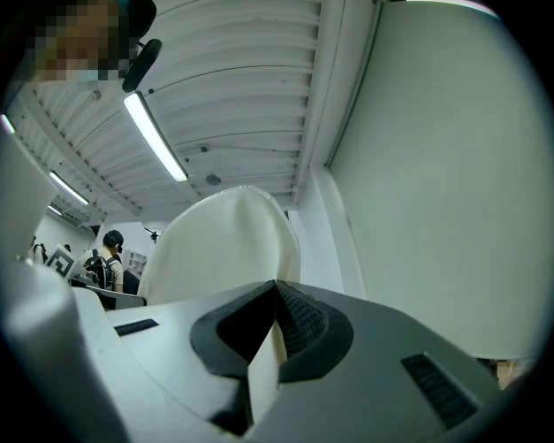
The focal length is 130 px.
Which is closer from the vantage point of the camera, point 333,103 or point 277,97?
point 333,103

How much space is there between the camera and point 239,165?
1805mm

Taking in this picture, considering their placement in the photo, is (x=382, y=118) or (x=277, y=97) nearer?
(x=382, y=118)

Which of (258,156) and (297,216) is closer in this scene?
(258,156)

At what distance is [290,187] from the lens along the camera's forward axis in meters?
2.380

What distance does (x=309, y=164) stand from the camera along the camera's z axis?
5.338 feet

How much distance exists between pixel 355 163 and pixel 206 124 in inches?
62.38

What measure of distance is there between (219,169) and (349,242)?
1.926m

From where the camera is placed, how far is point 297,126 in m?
1.346

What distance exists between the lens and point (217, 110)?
1.064 metres

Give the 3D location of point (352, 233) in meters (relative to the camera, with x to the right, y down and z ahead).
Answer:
(0.715, 0.120, 1.153)

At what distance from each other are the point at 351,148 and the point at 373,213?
0.616 metres

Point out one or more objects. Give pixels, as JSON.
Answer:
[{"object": "cushion", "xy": [227, 241]}]

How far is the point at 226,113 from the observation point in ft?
3.646

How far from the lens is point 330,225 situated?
1225 millimetres

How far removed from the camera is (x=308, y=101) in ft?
3.443

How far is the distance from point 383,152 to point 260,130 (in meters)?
1.271

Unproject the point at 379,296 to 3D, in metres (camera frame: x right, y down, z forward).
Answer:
(0.762, 0.567, 0.774)
